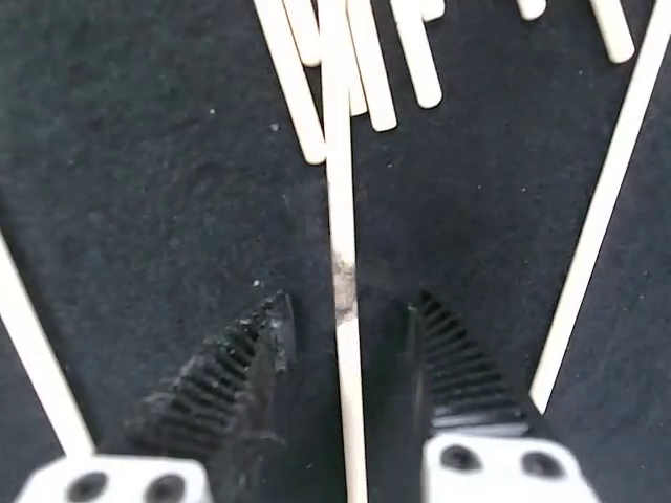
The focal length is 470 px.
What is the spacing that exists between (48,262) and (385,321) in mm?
84

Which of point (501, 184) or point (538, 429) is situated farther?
point (501, 184)

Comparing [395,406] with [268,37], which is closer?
[268,37]

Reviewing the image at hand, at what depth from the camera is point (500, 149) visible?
128 mm

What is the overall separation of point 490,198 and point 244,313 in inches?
2.87

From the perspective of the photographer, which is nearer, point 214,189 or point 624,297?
point 214,189

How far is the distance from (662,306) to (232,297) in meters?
0.139

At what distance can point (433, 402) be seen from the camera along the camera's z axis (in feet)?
0.299

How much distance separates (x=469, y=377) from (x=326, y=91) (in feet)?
0.234

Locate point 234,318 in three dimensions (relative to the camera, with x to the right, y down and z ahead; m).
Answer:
(-0.024, 0.019, 0.121)

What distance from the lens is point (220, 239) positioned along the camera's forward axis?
0.377 feet

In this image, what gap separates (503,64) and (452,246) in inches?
1.92

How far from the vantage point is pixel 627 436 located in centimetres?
16.8

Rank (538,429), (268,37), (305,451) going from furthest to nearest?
(305,451) > (268,37) > (538,429)

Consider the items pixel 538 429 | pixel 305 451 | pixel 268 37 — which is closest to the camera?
pixel 538 429

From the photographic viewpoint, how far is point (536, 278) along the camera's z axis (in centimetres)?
14.1

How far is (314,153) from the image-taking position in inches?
4.54

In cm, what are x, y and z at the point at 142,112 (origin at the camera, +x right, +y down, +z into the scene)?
(-4.1, -2.9, 10.4)

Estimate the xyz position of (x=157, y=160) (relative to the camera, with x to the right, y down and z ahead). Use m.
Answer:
(-0.038, -0.019, 0.107)

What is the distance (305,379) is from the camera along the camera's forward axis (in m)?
0.132

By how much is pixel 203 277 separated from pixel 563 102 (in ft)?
0.348

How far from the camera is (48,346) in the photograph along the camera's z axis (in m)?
0.111

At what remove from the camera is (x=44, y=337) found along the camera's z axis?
110mm
